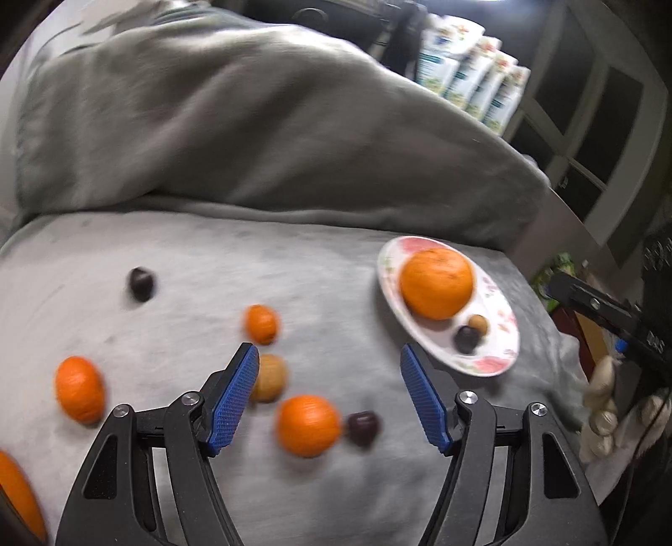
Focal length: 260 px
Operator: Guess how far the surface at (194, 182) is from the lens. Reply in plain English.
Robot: Around 23.2 centimeters.
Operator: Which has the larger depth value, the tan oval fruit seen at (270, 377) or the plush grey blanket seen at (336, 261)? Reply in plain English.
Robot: I'd go with the plush grey blanket.
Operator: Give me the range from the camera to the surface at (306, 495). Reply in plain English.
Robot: Maybe 10.8 centimeters.
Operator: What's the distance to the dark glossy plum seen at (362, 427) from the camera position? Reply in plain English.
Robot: Close to 13.8 centimeters.
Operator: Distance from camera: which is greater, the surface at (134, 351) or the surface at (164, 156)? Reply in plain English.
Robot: I'd go with the surface at (164, 156).
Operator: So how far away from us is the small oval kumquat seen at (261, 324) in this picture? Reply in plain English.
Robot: Roughly 16.6 centimeters.
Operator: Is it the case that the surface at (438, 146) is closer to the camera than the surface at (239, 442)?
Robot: Nope.
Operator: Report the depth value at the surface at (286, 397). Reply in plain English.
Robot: I'd say 15.1 centimeters.
